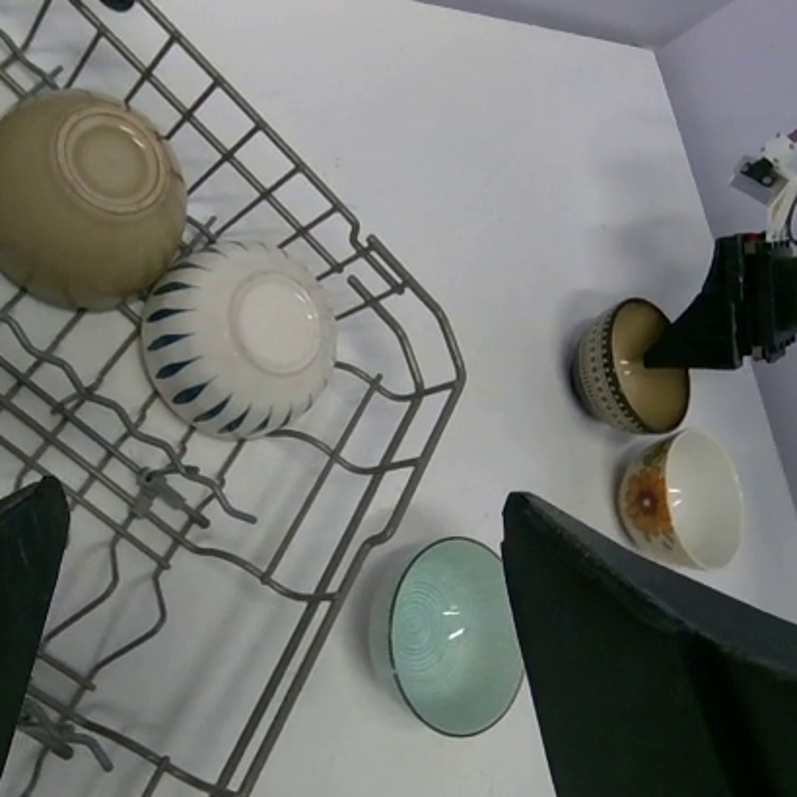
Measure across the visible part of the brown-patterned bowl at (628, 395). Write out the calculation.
True size ≈ 10.8 cm
Edges: (630, 300), (630, 432)
Size in the image = 432 - 300 = 132 px
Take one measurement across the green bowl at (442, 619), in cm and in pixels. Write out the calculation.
True size ≈ 10.7 cm
Edges: (424, 551), (463, 736)
Size in the image = √((463 - 424)² + (736 - 551)²) = 189 px
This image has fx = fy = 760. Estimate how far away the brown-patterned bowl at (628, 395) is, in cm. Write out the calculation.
Depth = focal length · true size / size in the image = 760 · 10.8 / 132 = 62.2 cm
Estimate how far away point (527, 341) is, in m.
0.621
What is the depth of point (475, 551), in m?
0.471
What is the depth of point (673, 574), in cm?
10.1
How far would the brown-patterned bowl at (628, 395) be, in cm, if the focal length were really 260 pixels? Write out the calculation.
Depth = focal length · true size / size in the image = 260 · 10.8 / 132 = 21.3 cm
